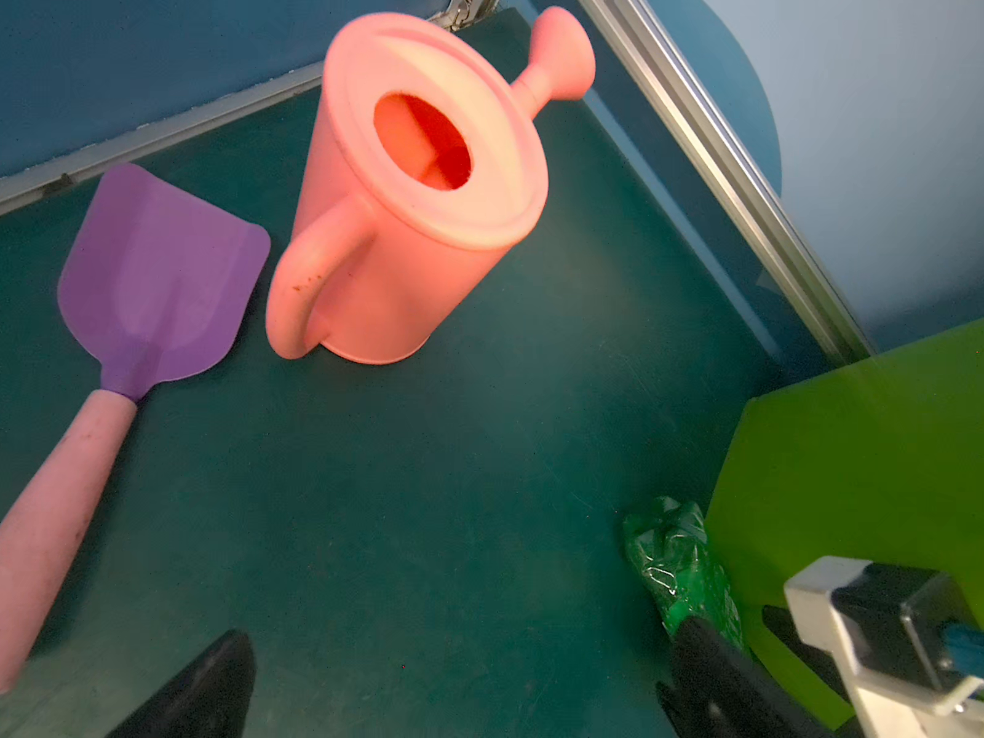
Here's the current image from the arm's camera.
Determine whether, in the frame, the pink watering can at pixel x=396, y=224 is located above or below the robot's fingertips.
Above.
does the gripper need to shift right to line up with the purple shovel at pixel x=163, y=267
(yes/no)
No.
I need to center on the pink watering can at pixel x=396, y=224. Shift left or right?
Left.
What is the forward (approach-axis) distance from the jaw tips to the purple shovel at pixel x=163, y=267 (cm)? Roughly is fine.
14 centimetres.
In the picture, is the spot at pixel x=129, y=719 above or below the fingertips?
Below.
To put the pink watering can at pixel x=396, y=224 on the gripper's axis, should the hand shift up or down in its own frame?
Up.
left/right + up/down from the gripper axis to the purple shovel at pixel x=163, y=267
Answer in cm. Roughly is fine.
Left by 13 centimetres; up by 5 centimetres.
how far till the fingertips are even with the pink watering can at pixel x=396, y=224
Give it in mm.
95 millimetres.
